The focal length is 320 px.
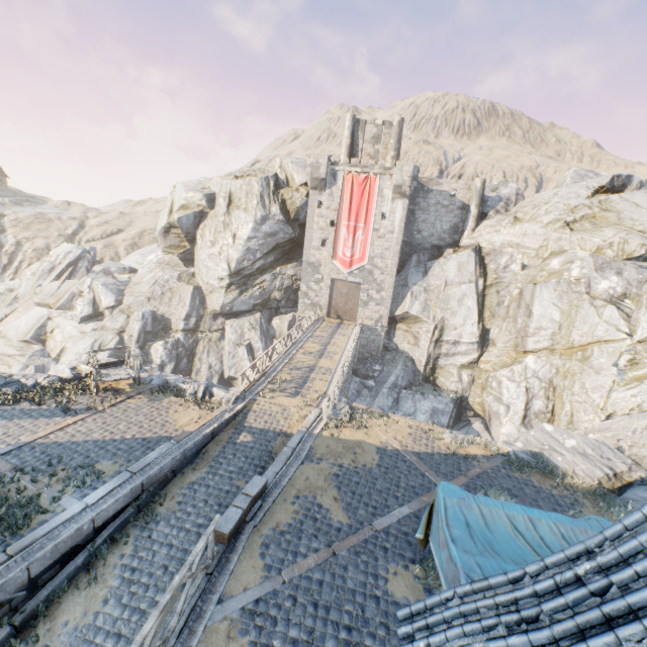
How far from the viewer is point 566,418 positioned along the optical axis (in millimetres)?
19469

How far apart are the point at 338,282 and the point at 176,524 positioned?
980 inches

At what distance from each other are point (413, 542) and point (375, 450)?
3.91 m

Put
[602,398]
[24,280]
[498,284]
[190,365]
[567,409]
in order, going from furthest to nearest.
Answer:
[24,280] > [190,365] > [498,284] > [567,409] > [602,398]

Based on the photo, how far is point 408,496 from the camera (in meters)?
10.4

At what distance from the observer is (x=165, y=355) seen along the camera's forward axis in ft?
105

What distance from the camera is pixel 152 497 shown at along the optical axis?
10234 mm

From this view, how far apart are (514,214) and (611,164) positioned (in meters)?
68.3

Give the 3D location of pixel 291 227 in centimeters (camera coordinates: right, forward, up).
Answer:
(-321, 3256, 962)

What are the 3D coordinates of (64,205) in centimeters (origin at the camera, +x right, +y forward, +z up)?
(-5571, 6950, 2530)

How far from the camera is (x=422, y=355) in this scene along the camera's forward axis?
2905 cm

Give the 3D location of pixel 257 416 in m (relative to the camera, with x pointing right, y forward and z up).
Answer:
(-2.90, 14.17, -4.05)

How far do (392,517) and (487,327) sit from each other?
22.0 meters

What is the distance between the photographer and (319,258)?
31281 millimetres

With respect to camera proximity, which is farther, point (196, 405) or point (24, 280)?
point (24, 280)

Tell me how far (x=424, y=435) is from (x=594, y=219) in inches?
950

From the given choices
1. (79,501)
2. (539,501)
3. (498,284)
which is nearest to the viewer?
(79,501)

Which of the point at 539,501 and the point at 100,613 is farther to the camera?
the point at 539,501

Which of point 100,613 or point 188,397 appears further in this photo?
point 188,397

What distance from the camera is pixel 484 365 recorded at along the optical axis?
2612cm

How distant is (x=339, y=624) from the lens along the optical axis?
6.69 m

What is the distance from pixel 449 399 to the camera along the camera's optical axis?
25922mm

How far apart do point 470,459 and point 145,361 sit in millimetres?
29981
